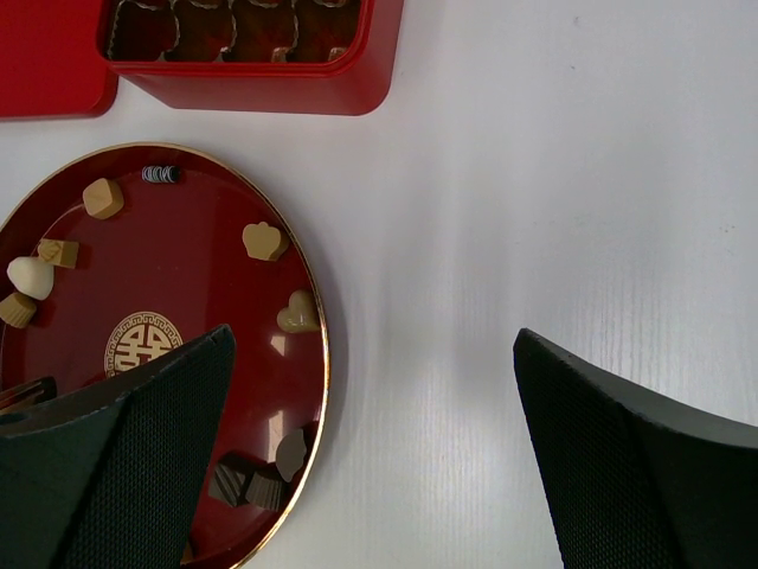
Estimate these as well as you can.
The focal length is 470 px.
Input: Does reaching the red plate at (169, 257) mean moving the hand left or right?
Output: From the hand's current position, the red plate at (169, 257) is to the left.
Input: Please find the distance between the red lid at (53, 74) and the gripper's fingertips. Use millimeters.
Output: The distance from the fingertips to the red lid at (53, 74) is 399 millimeters.
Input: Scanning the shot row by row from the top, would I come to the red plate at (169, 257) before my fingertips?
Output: Yes.
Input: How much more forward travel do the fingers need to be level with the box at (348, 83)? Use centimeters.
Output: The gripper's remaining advance to be level with the box at (348, 83) is 17.6 centimeters.
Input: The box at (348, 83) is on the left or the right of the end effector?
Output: Relative to my fingers, the box at (348, 83) is on my left.
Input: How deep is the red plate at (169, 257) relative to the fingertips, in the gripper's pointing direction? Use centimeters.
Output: Looking down the gripper's axis, the fingertips are behind the red plate at (169, 257) by 14.4 centimeters.
